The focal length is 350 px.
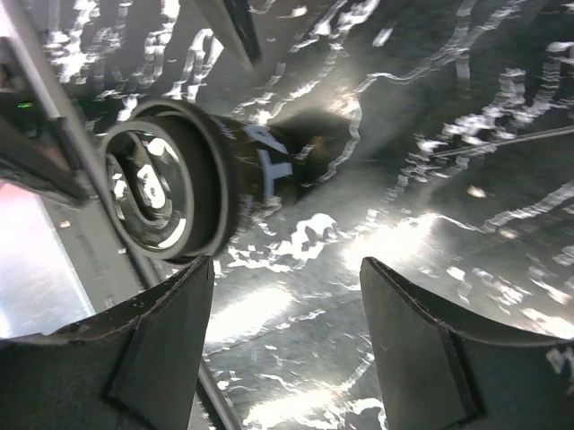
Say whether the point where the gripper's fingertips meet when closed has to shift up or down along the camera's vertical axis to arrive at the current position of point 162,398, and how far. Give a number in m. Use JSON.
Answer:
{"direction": "down", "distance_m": 0.027}

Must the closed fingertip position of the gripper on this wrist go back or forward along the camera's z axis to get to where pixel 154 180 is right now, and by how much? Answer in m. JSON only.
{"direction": "forward", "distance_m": 0.021}

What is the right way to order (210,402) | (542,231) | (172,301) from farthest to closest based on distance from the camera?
(210,402), (542,231), (172,301)

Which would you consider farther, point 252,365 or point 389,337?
point 252,365

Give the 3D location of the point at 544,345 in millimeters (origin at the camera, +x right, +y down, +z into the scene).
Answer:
(30, 15, 41)

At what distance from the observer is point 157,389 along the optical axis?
8.6 cm

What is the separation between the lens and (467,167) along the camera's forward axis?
7.53 inches

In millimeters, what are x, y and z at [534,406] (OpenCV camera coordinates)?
(34, 26, 48)

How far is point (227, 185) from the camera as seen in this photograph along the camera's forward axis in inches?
6.28

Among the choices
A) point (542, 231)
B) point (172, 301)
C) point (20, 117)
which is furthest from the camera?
point (20, 117)

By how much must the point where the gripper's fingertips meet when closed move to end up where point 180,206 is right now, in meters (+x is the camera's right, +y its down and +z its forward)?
(-0.049, -0.025, 0.013)

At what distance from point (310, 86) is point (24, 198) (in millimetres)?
471

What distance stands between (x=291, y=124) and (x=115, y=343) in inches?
7.92

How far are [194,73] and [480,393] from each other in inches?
11.35

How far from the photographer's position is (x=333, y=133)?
0.750 feet

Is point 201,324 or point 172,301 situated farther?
point 201,324

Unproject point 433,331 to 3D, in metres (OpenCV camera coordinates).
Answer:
(0.030, 0.024, 0.074)

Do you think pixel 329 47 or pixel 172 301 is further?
pixel 329 47

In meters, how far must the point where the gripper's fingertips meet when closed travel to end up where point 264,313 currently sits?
0.16

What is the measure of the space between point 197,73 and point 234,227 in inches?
6.60

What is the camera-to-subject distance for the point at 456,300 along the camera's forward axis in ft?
0.68

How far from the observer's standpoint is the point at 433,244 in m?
0.21

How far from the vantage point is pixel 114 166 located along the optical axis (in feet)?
0.60

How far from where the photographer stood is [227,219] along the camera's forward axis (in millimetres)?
163

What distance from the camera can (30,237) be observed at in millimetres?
505

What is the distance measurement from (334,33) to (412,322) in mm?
190

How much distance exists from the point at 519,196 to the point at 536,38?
0.248 feet
